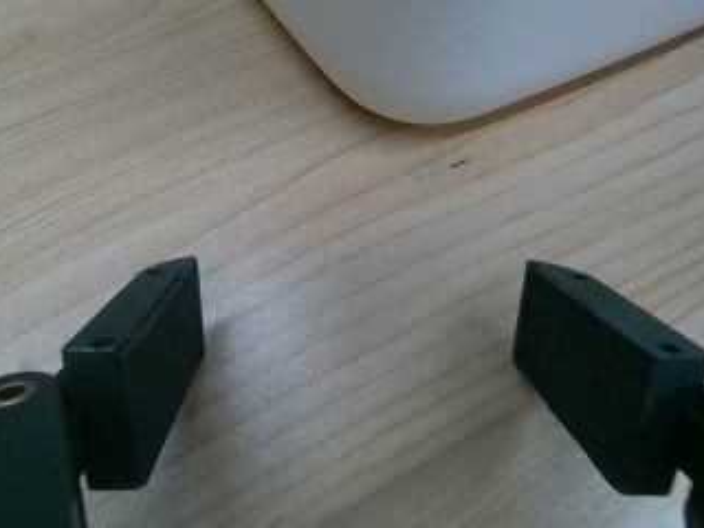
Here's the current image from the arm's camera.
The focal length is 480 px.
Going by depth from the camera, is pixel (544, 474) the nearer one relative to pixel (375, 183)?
yes
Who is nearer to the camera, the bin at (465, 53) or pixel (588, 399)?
pixel (588, 399)
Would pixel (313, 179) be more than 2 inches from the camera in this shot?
yes
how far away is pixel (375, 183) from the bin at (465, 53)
1.5 inches
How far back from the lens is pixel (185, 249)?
4.6 inches
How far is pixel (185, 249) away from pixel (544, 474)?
3.7 inches
